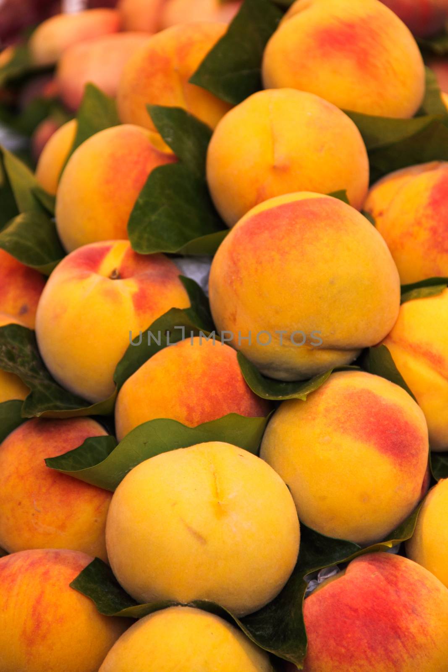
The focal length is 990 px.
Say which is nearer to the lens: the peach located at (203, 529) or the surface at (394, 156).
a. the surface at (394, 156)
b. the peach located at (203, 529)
b.

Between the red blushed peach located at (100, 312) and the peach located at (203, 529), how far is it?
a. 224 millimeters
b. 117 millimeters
b.

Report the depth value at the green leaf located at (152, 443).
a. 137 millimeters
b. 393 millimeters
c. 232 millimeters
b.

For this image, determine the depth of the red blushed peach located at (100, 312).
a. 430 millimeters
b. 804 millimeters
a.

